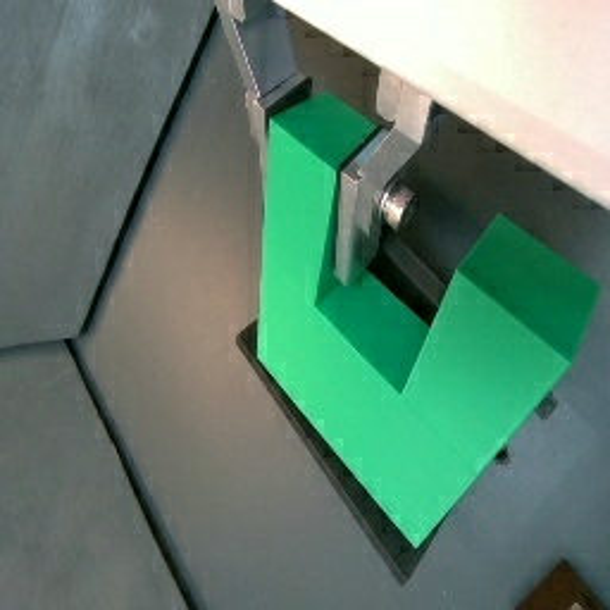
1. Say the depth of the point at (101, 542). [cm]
26.9
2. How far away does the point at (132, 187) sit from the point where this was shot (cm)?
29.0
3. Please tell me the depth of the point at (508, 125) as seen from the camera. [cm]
6.3
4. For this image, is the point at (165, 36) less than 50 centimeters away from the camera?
yes
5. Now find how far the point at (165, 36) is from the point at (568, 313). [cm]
27.4
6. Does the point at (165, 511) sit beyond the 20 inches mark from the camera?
no
